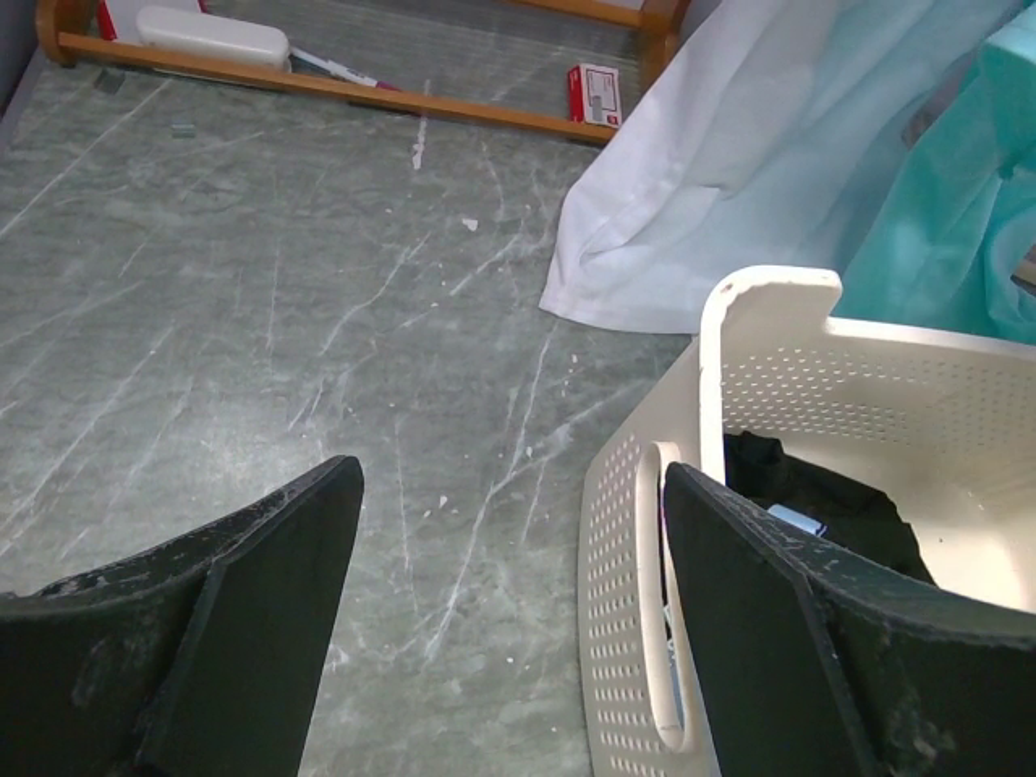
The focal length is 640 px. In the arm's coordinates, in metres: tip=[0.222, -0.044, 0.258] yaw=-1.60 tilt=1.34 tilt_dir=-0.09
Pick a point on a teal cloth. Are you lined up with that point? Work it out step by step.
Teal cloth: pixel (947, 242)
Going straight down, the gripper lands at: (411, 610)
Error right in the image ≈ 0.332 m
Error up in the image ≈ 0.239 m
Image right, in the arm's axes = (cos(yaw), sin(yaw)) = (cos(-1.60), sin(-1.60)) = (-0.029, -1.000)
Image up, in the arm's axes = (-sin(yaw), cos(yaw)) = (1.000, -0.029)
Move = error right · image right + error up · image up = 0.332 · (-0.029, -1.000) + 0.239 · (1.000, -0.029) = (0.229, -0.339) m
Goal = tip + move = (0.222, -0.044) + (0.229, -0.339) = (0.451, -0.383) m
Length of the move = √(0.229² + (-0.339)²) = 0.409 m
Lined up (within 0.02 m)? 0.409 ≥ 0.02, so no
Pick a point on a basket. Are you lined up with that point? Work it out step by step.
Basket: pixel (912, 411)
Going straight down, the gripper lands at: (411, 610)
Error right in the image ≈ 0.302 m
Error up in the image ≈ 0.123 m
Image right, in the arm's axes = (cos(yaw), sin(yaw)) = (cos(-1.60), sin(-1.60)) = (-0.029, -1.000)
Image up, in the arm's axes = (-sin(yaw), cos(yaw)) = (1.000, -0.029)
Move = error right · image right + error up · image up = 0.302 · (-0.029, -1.000) + 0.123 · (1.000, -0.029) = (0.114, -0.306) m
Goal = tip + move = (0.222, -0.044) + (0.114, -0.306) = (0.336, -0.350) m
Length of the move = √(0.114² + (-0.306)²) = 0.327 m
Lined up (within 0.02 m)? 0.327 ≥ 0.02, so no
